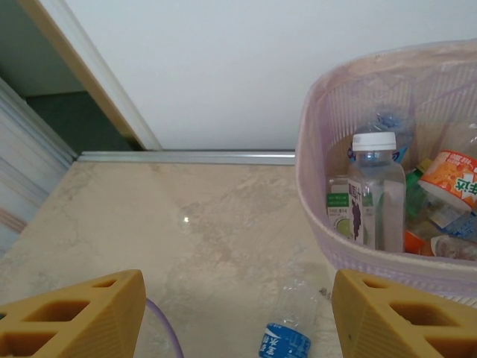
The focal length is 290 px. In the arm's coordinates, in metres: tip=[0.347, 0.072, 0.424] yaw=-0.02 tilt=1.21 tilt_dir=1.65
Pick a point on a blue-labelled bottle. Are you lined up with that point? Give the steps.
Blue-labelled bottle: pixel (287, 337)
Going straight down, the gripper lands: below the picture
Error right in the picture ≈ -0.027 m
Error up in the picture ≈ 0.064 m
Picture right, in the arm's axes = (cos(yaw), sin(yaw)) = (cos(-0.02), sin(-0.02)) = (1.000, -0.020)
Picture up, in the arm's axes = (-sin(yaw), cos(yaw)) = (0.020, 1.000)
Move = error right × picture right + error up × picture up = -0.027 × (1.000, -0.020) + 0.064 × (0.020, 1.000) = (-0.026, 0.065) m
New position = tip + move = (0.347, 0.072) + (-0.026, 0.065) = (0.321, 0.137) m
Distance to move = √((-0.026)² + 0.065²) = 0.070 m
Lined up (within 0.02 m)? 0.070 ≥ 0.02, so no
